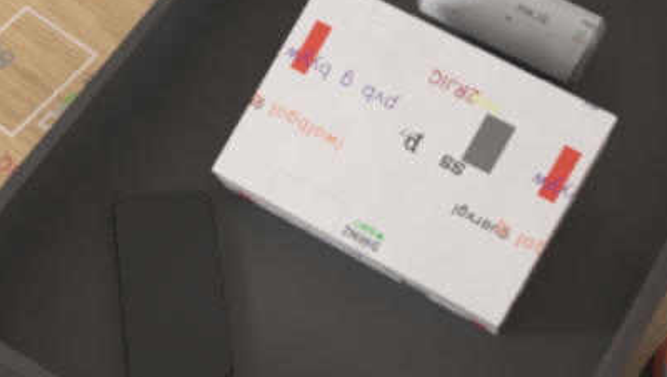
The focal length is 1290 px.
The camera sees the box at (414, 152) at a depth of 860 millimetres.
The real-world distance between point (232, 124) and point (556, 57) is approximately 242 millimetres.
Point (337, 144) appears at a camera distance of 867 millimetres.
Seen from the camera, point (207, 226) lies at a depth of 901 millimetres.
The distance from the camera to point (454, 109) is 864 millimetres.
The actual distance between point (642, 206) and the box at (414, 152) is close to 196 millimetres.
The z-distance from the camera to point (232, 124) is 957 millimetres.
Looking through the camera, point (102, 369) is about 846 millimetres away.
